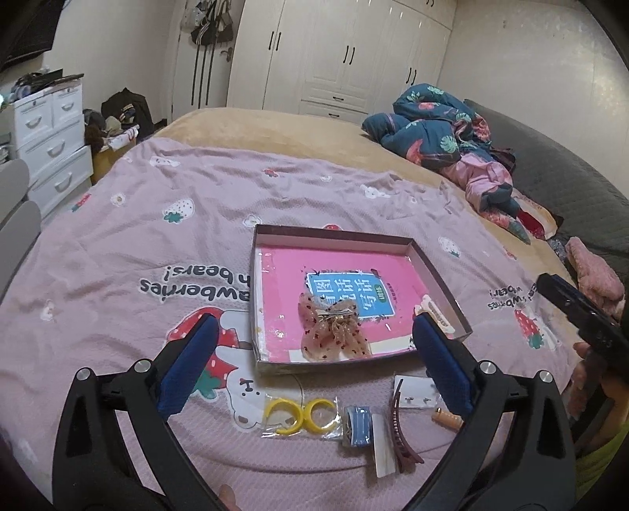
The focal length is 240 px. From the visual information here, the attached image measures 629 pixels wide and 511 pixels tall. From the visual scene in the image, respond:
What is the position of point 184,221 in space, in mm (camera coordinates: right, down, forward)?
(-224, -49, 373)

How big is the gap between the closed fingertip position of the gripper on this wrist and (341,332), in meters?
0.149

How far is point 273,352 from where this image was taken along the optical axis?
9.96 inches

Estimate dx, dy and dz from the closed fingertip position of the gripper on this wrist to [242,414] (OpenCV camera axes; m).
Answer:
(-0.068, 0.124, 0.056)

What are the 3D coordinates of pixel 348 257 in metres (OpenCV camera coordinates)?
(0.060, 0.012, 0.418)

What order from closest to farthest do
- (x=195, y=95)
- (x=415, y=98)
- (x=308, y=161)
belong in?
(x=308, y=161)
(x=415, y=98)
(x=195, y=95)

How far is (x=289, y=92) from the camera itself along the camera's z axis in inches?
86.07

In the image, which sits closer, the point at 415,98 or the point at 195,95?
the point at 415,98

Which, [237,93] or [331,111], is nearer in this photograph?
[237,93]

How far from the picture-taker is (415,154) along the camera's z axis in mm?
1135

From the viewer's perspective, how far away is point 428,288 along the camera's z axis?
0.397 metres

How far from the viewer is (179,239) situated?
0.341m

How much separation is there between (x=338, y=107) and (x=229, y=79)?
1.243 metres

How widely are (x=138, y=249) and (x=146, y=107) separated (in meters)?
2.086

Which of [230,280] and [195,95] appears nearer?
[230,280]

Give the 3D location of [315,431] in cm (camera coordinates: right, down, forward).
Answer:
(0.1, 17.7, 18.9)

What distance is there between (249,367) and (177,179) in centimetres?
44.3

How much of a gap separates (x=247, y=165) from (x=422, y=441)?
2.184 feet

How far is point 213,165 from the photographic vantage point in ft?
1.816

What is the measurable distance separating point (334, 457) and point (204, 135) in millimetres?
1025

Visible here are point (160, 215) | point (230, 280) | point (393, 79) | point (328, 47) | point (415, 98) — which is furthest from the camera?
point (393, 79)

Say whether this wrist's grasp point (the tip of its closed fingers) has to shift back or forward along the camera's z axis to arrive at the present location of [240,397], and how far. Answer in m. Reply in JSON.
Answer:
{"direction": "forward", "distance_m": 0.070}

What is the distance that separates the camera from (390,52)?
1945mm

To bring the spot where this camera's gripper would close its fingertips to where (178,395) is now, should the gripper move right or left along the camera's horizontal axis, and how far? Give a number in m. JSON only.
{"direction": "left", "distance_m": 0.048}

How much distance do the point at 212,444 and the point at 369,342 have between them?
22.1cm

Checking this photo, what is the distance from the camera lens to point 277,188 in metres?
0.513

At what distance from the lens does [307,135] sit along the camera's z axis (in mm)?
1061
